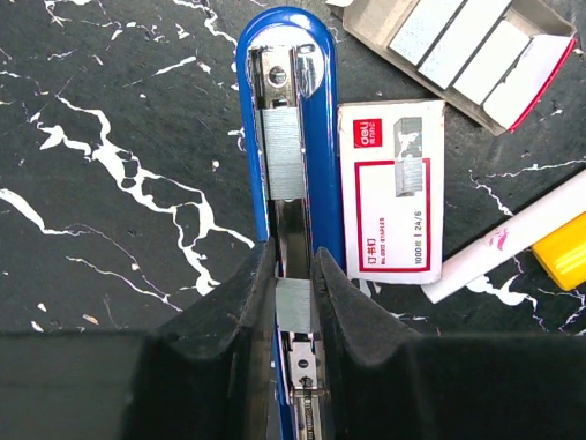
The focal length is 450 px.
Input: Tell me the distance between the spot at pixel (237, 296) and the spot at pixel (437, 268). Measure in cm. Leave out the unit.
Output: 10
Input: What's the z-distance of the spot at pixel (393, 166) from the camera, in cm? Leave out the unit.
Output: 16
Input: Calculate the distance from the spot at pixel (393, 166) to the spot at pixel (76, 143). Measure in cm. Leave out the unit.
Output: 13
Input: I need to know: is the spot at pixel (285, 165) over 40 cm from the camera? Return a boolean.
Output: false
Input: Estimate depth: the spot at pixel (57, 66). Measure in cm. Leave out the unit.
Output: 18
